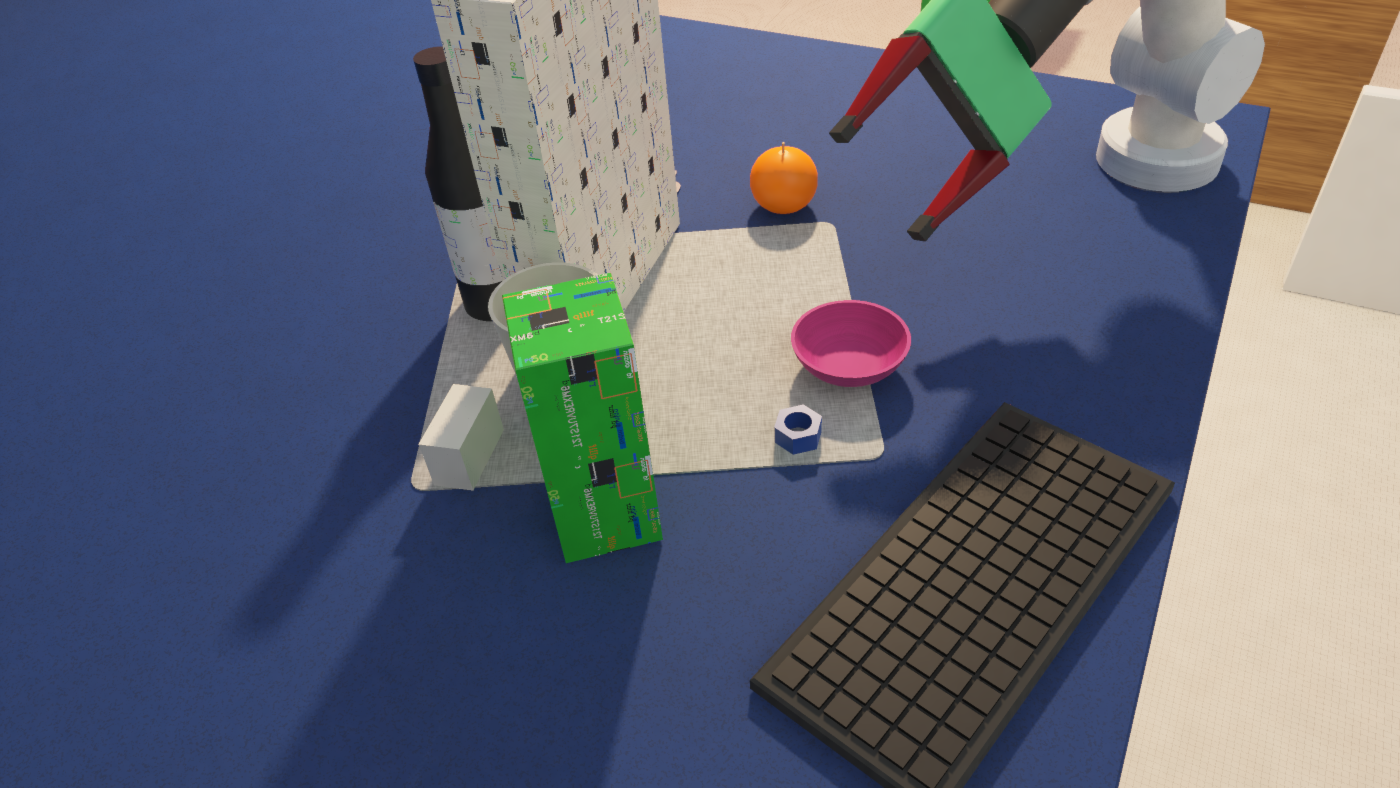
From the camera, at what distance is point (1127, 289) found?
86.5cm

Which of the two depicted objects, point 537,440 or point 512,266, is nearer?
point 537,440

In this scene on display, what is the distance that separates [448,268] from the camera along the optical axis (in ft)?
3.131

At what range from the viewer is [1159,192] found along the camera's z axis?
965mm

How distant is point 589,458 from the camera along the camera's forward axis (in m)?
0.630

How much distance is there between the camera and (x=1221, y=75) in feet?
2.911

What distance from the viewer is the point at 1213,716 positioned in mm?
1485

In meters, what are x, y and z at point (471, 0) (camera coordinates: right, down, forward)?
(-0.142, -0.244, 0.628)

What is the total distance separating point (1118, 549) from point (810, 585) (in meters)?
0.200

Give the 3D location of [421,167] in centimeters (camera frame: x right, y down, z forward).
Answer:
(-30.0, -24.4, 109.2)

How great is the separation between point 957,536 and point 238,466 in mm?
541

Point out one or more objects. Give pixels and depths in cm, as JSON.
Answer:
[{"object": "box", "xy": [585, 414], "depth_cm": 60.4}, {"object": "keyboard", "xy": [962, 602], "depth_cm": 63.1}]

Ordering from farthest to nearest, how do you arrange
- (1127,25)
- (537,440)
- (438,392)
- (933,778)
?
(1127,25), (438,392), (537,440), (933,778)

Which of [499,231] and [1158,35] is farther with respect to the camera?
[1158,35]

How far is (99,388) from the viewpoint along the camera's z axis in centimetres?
86.3

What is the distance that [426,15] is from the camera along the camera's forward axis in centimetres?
138.5

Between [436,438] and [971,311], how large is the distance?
1.478 feet

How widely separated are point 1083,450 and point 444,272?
582 mm
